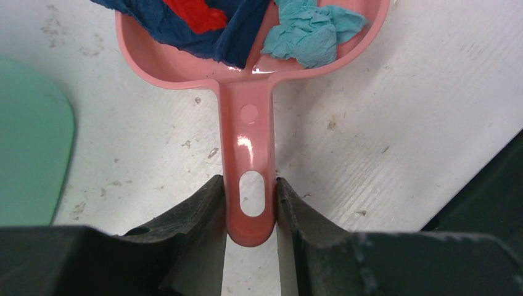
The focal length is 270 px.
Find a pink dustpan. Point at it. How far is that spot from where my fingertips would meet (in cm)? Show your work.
Where the fingertips would meet: at (250, 181), depth ≈ 14.9 cm
Pink dustpan: at (166, 66), depth ≈ 15.8 cm
Forward = object depth − fingertip depth = 15.8 − 14.9 = 0.9 cm
Right of the fingertips ≈ -5.1 cm
Down from the fingertips ≈ -6.7 cm
Distance = √(forward² + right² + down²) = √(0.9² + (-5.1)² + (-6.7)²) = 8.5 cm
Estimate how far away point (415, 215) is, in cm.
19.2
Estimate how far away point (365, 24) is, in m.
0.130
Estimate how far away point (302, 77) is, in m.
0.123
